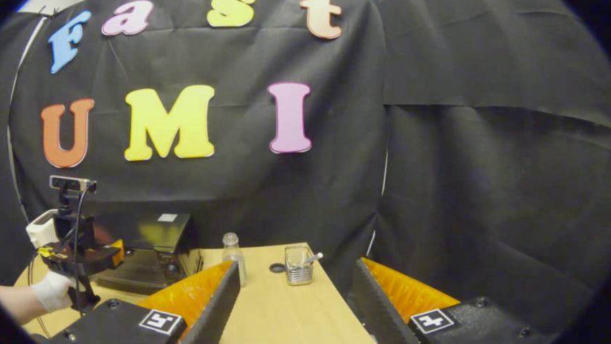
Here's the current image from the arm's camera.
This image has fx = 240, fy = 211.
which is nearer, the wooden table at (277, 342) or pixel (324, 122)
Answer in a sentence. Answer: In this photo, of the wooden table at (277, 342) and pixel (324, 122), the one closer to the camera is the wooden table at (277, 342).
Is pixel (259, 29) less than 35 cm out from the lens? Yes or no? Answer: no
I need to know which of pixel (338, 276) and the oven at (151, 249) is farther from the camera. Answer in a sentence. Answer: Between pixel (338, 276) and the oven at (151, 249), the one lying at greater depth is pixel (338, 276).
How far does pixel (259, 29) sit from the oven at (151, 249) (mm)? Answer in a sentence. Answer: Measured point to point, the oven at (151, 249) and pixel (259, 29) are 874 mm apart.
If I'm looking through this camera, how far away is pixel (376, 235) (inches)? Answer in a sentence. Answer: The range from the camera to pixel (376, 235) is 40.4 in.
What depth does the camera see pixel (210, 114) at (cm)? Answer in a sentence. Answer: Pixel (210, 114) is at a depth of 71.4 cm.
